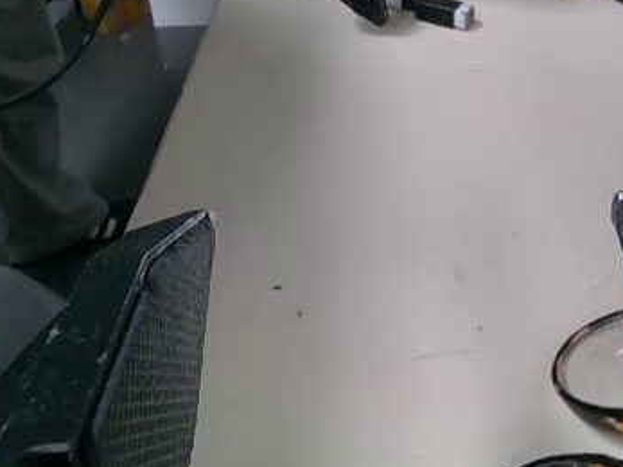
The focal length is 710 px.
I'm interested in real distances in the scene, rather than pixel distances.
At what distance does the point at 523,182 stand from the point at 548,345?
0.261 ft

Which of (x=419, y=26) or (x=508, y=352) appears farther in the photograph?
(x=419, y=26)

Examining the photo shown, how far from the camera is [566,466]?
7.27 inches

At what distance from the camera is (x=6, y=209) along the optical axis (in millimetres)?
1090

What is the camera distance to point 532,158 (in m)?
0.285

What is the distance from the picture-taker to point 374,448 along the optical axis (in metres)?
0.196

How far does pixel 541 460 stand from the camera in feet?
0.607

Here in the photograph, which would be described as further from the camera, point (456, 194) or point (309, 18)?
point (309, 18)

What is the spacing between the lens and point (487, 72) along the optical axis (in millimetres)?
336

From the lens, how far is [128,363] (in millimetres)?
69

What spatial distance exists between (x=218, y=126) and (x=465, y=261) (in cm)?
13.1

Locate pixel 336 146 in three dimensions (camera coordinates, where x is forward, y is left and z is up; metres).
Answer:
(0.299, -0.010, 0.037)

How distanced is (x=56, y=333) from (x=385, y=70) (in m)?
0.293

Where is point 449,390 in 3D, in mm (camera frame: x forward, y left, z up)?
(208, -40, -45)

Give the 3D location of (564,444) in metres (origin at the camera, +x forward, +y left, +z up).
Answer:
(0.193, -0.068, -0.057)

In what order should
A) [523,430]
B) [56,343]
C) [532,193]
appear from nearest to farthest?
[56,343] → [523,430] → [532,193]

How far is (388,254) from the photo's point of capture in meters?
0.250

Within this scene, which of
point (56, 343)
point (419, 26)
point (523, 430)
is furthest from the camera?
point (419, 26)

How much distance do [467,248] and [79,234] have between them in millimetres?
1050

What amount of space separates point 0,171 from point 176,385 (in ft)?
3.482

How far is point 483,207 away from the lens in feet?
0.870

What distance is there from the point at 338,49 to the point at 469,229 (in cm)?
14.6

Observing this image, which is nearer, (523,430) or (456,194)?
(523,430)
